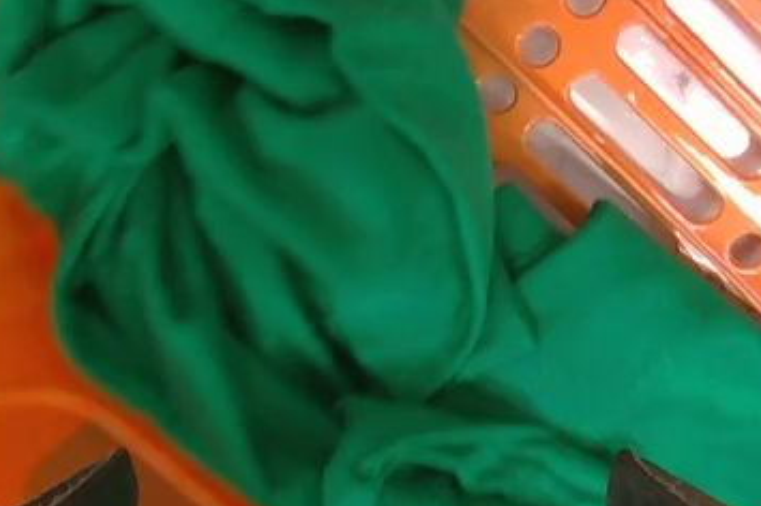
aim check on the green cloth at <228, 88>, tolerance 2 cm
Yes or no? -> No
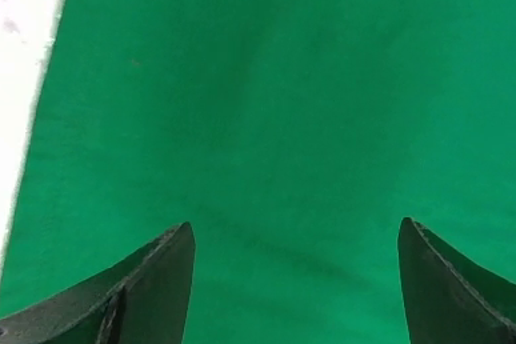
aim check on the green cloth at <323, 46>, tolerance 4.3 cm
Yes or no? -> Yes
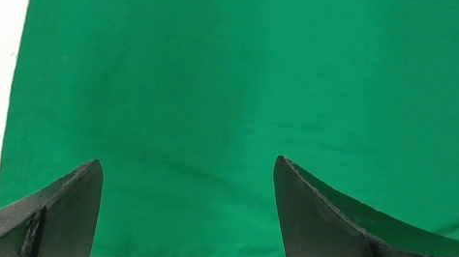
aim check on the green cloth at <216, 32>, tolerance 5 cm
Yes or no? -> No
